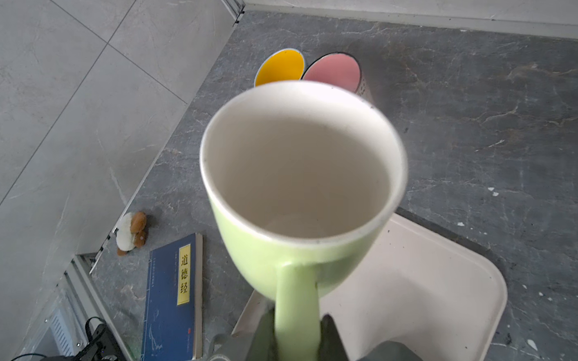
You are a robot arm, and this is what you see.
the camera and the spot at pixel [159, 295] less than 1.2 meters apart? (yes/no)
Yes.
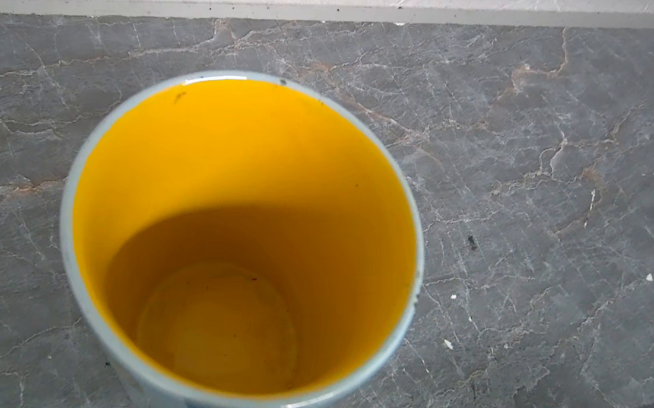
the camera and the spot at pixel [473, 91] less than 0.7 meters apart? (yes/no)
Yes.
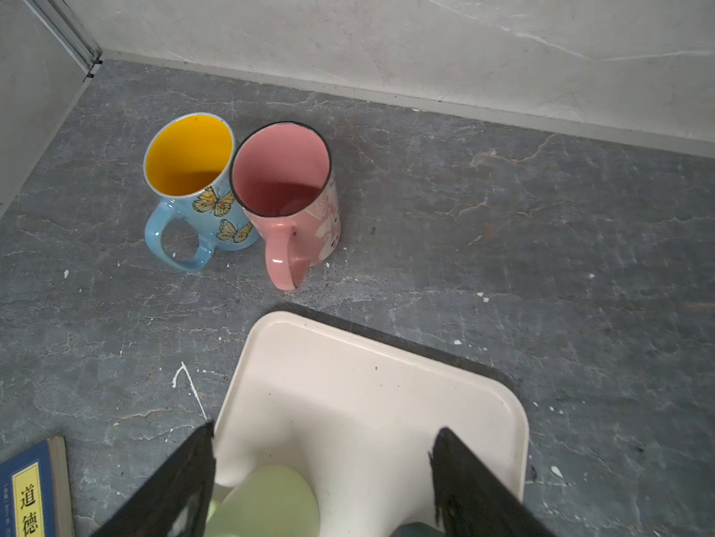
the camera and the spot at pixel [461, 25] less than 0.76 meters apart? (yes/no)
Yes.
